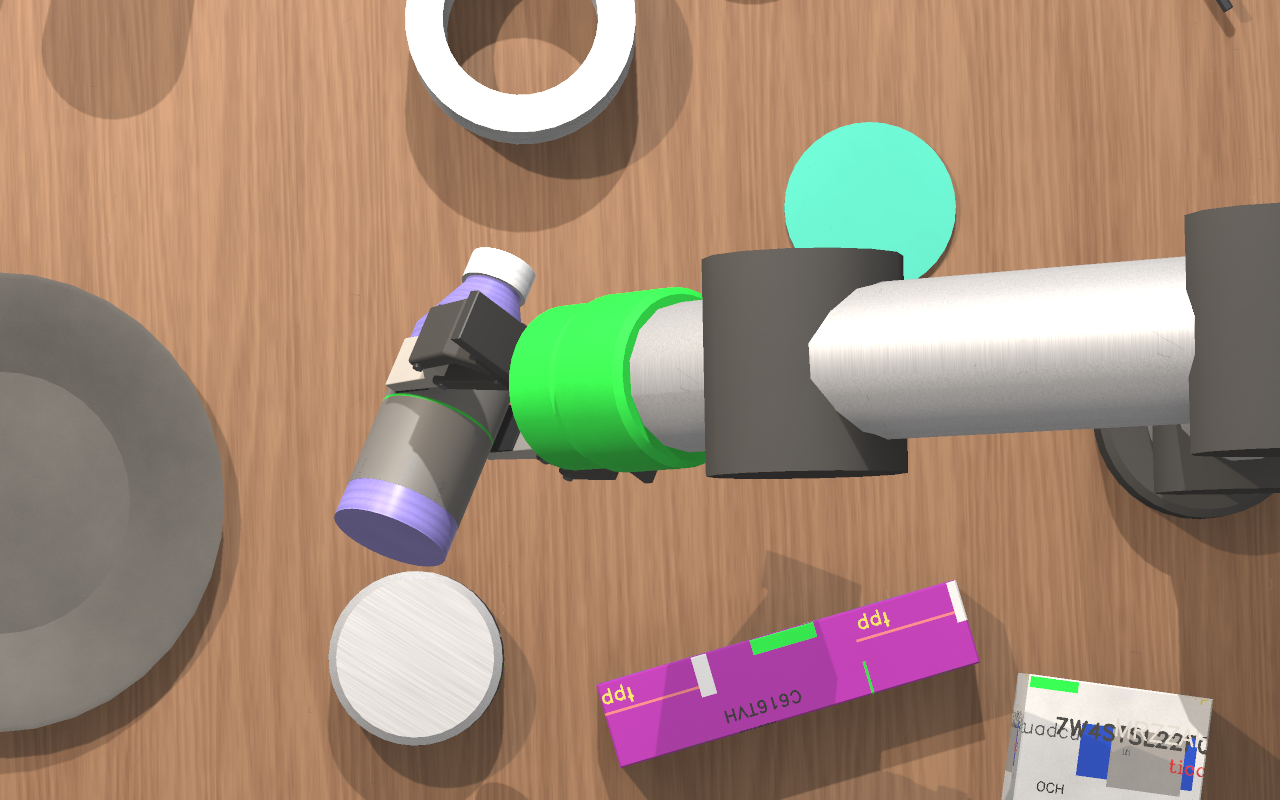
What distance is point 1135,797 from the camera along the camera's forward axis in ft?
6.278

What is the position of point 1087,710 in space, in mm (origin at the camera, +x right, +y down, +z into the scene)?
(215, 149, 1916)

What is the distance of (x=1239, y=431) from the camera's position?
1.399 meters

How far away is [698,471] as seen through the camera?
1980mm

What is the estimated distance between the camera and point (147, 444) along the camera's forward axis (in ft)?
6.466

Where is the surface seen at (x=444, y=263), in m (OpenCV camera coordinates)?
(-0.098, -0.068, 1.986)

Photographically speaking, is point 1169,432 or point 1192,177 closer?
point 1169,432

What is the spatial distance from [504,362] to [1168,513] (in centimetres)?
45.0

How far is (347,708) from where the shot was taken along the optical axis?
1940 millimetres

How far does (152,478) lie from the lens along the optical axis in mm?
1971

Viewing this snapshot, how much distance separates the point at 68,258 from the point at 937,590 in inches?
18.20

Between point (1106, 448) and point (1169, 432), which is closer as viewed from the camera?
point (1169, 432)

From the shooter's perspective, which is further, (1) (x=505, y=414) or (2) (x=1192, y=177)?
(2) (x=1192, y=177)

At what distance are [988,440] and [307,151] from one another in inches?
14.53

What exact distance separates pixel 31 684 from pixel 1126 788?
0.538m

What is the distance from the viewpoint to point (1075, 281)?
146.8 cm

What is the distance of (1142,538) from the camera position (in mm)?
1979

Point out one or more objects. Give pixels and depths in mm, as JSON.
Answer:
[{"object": "coaster", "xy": [872, 195], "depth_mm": 1984}, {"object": "box", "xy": [788, 673], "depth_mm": 1939}]
